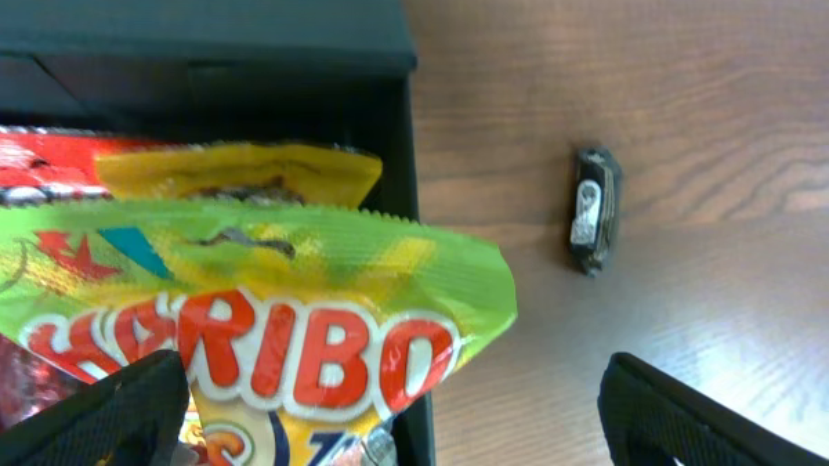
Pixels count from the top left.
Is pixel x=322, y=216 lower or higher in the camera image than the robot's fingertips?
In the camera image, pixel x=322, y=216 appears higher than the robot's fingertips.
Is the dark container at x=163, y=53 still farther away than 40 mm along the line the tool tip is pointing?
Yes
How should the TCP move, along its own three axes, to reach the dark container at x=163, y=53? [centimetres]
The fingertips will meet the dark container at x=163, y=53 after a gripper-frame move of 7.0 cm left, 5.7 cm up and 7.6 cm forward.
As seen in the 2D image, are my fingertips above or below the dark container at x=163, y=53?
In the 2D image, the fingertips are below the dark container at x=163, y=53.
